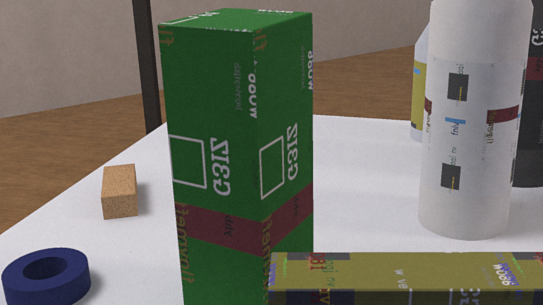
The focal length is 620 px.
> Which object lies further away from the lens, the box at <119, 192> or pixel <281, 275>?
box at <119, 192>
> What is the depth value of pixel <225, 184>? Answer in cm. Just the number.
36.4
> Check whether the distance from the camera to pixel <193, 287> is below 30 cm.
no
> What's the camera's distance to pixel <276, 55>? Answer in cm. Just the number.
34.4
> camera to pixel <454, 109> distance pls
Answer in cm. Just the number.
47.9
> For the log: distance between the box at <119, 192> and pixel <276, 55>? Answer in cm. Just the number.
27.9
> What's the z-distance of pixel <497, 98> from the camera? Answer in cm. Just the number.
46.8
